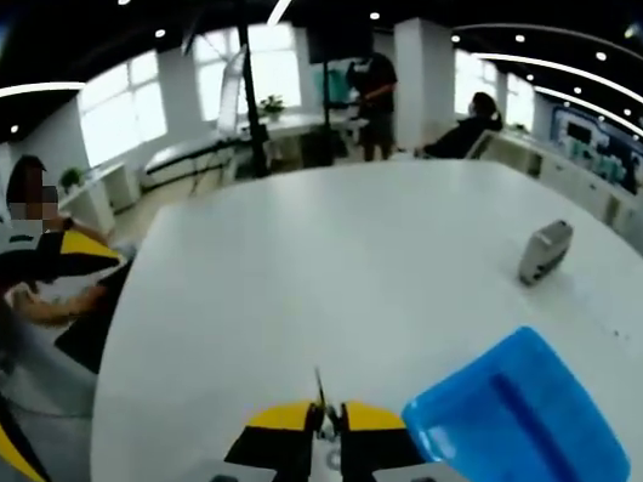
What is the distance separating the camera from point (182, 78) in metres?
2.736

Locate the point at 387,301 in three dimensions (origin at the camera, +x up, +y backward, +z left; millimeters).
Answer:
(-60, -248, -67)

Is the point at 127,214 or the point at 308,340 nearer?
the point at 308,340

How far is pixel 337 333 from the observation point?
0.218 meters

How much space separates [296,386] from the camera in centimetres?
17.4

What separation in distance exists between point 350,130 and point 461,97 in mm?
3108

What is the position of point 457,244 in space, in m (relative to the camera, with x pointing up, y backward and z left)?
(0.000, -0.331, -0.194)

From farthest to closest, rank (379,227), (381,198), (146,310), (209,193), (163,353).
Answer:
(209,193) → (381,198) → (379,227) → (146,310) → (163,353)

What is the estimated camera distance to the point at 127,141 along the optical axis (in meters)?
2.881

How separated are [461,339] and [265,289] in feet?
0.685

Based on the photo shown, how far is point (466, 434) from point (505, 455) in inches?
1.58

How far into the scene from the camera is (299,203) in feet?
1.544

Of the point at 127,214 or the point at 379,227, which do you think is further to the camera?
the point at 127,214

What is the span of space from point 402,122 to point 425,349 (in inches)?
154.59

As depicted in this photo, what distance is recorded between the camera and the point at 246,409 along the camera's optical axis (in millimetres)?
156

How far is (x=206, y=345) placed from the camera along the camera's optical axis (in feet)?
0.686

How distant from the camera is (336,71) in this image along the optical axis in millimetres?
1336

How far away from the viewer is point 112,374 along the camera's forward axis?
17.0 centimetres

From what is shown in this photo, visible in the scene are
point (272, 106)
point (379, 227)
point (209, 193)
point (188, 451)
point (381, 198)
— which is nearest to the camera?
point (188, 451)

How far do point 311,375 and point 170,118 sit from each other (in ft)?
13.255

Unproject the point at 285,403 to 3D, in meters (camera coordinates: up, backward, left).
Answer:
(-0.119, -0.161, 0.027)

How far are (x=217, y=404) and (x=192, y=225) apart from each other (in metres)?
0.353

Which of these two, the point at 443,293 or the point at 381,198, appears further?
the point at 381,198
